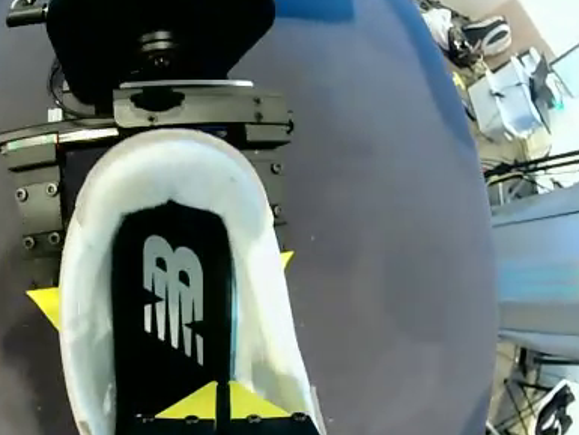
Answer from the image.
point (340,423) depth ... 20 centimeters
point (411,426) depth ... 23 centimeters
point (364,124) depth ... 26 centimeters
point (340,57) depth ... 26 centimeters
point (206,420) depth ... 8 centimeters
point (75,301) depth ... 8 centimeters
